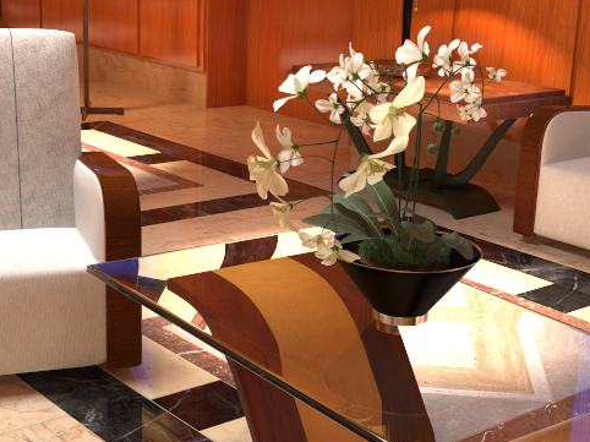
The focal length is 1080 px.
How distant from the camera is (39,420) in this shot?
292cm

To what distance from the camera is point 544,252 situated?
460cm

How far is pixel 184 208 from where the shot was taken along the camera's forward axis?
5086mm

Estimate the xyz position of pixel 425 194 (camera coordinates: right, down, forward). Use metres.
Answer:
(0.63, -0.13, 5.21)

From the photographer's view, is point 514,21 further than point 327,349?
Yes

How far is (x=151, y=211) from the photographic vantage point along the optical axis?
5022 millimetres

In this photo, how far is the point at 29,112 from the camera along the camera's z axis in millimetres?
3321

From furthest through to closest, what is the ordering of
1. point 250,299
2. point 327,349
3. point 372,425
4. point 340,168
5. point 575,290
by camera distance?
point 340,168 > point 575,290 > point 250,299 > point 327,349 > point 372,425

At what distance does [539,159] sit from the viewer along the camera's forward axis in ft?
15.0

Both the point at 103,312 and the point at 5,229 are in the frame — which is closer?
the point at 103,312

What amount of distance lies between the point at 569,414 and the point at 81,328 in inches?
63.2

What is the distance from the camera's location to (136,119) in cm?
725

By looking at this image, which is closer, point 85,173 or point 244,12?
point 85,173

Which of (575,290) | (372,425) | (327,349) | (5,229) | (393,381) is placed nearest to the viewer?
(372,425)

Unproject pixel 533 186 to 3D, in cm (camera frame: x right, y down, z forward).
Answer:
(102, -15, 461)

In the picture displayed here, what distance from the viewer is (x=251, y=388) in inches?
94.2

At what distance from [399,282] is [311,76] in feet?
1.49

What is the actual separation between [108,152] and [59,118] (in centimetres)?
288

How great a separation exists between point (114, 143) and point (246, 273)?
399 centimetres

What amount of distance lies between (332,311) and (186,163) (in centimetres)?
372

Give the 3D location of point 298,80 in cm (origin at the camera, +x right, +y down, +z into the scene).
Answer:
(1, -28, 213)

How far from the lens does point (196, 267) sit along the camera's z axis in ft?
8.74

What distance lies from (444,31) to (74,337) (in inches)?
134
